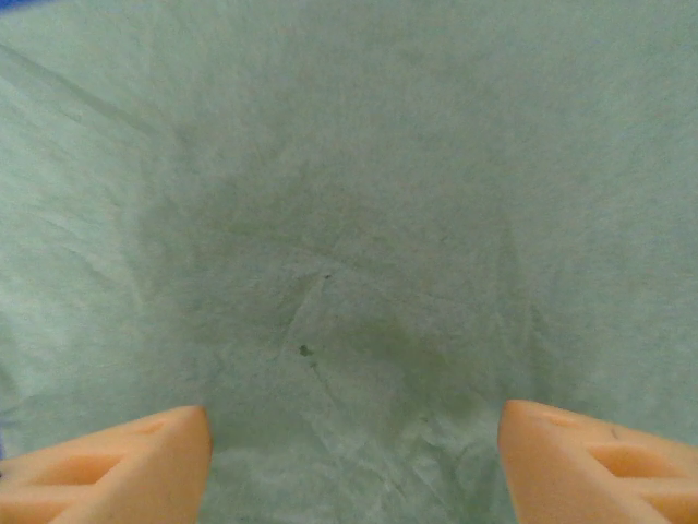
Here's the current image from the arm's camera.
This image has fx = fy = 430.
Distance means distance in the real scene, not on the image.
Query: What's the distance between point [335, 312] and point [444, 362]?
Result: Point [335, 312] and point [444, 362] sit about 27 millimetres from each other.
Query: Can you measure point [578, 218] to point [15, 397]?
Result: Between point [578, 218] and point [15, 397], the distance is 140 millimetres.
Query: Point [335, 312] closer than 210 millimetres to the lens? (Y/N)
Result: Y.
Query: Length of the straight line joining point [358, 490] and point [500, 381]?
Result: The distance separating point [358, 490] and point [500, 381] is roughly 41 millimetres.
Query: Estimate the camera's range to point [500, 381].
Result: By my estimate, point [500, 381] is 96 millimetres from the camera.
